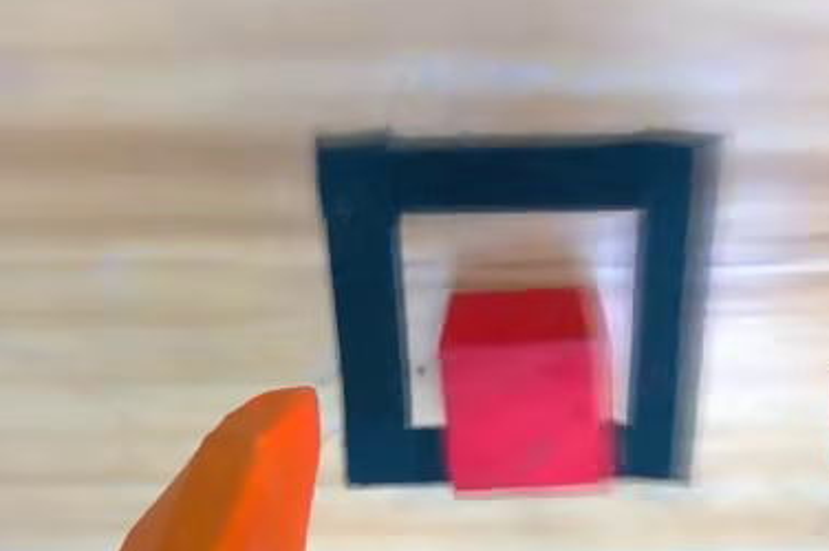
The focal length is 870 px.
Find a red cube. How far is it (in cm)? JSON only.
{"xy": [523, 360], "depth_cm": 19.8}
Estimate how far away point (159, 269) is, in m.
0.233
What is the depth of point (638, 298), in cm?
23.7
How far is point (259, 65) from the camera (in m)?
0.212
